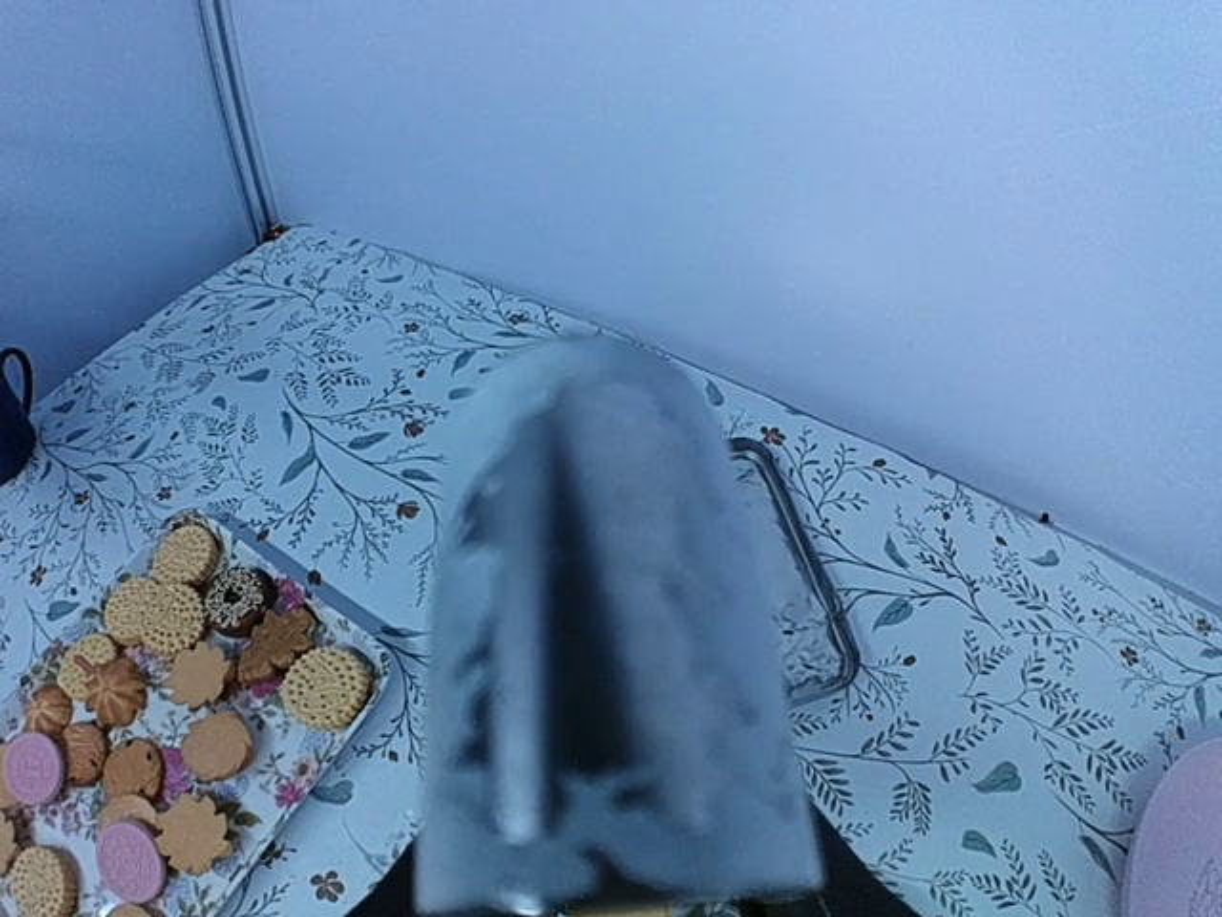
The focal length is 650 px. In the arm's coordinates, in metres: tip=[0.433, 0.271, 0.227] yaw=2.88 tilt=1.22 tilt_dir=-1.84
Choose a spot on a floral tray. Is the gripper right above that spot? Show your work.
Floral tray: pixel (294, 755)
Where the gripper would land: (613, 904)
Offset right in the image ≈ -0.164 m
Offset up in the image ≈ 0.063 m
Image right, in the arm's axes = (cos(yaw), sin(yaw)) = (cos(2.88), sin(2.88)) = (-0.966, 0.259)
Image up, in the arm's axes = (-sin(yaw), cos(yaw)) = (-0.259, -0.966)
Move = offset right · image right + offset up · image up = -0.164 · (-0.966, 0.259) + 0.063 · (-0.259, -0.966) = (0.142, -0.103) m
New position = tip + move = (0.433, 0.271) + (0.142, -0.103) = (0.575, 0.168) m
Distance to move = √(0.142² + (-0.103)²) = 0.175 m
Lined up (within 0.02 m)? 0.175 ≥ 0.02, so no
